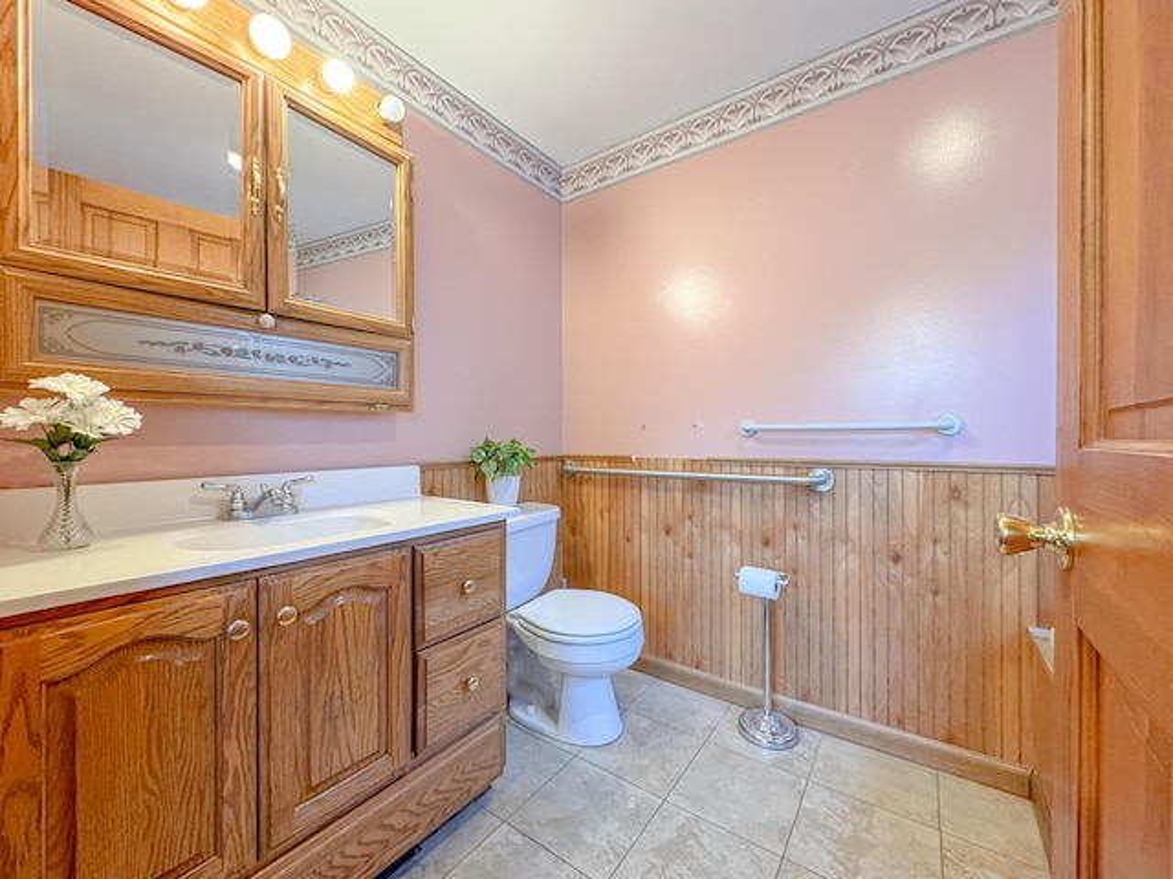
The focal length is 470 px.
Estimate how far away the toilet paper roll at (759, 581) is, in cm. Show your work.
Endpoints: (736, 574), (786, 586)
True span ≈ 17.3 cm
Apparent span = √((786 − 736)² + (586 − 574)²) = 51 px
Depth = focal length × true span ÷ apparent span = 470 × 17.3 ÷ 51 = 159.4 cm
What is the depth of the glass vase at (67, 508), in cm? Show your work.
Endpoints: (65, 461), (65, 551)
True span ≈ 16.7 cm
Apparent span = 551 − 461 = 90 px
Depth = focal length × true span ÷ apparent span = 470 × 16.7 ÷ 90 = 87.2 cm
